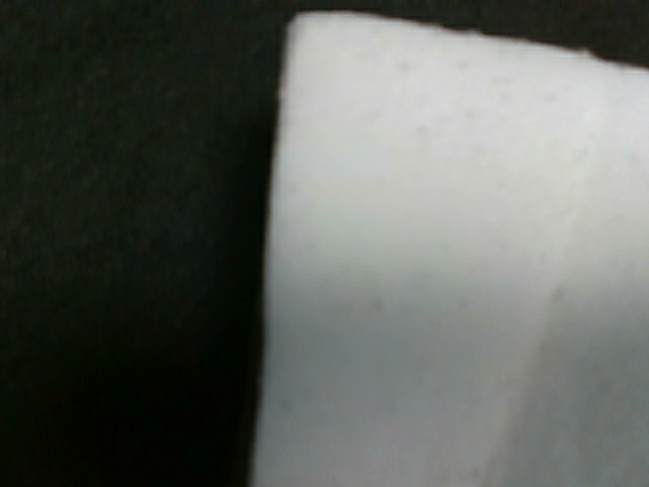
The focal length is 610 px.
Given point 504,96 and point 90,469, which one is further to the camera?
point 90,469

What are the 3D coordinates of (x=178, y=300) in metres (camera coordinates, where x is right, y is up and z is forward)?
(-0.017, -0.007, 0.072)

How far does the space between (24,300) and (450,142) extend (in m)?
0.052

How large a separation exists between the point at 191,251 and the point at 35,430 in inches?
1.07

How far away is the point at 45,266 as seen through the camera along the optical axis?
72 millimetres

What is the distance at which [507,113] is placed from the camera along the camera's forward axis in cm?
5.0

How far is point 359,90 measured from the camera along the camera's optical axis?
4.9cm

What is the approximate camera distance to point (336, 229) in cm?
4.7

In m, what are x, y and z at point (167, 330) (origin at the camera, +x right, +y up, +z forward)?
(-0.018, -0.010, 0.072)

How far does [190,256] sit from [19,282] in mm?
20

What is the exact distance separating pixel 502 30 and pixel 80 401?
64 mm

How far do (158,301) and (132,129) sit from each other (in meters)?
0.020

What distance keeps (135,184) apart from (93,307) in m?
0.015

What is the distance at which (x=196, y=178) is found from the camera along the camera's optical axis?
7.2cm

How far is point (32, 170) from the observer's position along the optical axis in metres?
0.072

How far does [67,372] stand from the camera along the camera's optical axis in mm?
72

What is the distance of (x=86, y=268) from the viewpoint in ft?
0.235

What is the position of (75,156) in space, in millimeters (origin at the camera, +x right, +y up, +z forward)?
(-29, 10, 72)

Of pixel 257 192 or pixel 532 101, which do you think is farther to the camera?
pixel 257 192

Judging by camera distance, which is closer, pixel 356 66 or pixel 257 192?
pixel 356 66

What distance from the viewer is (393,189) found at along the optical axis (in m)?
0.048
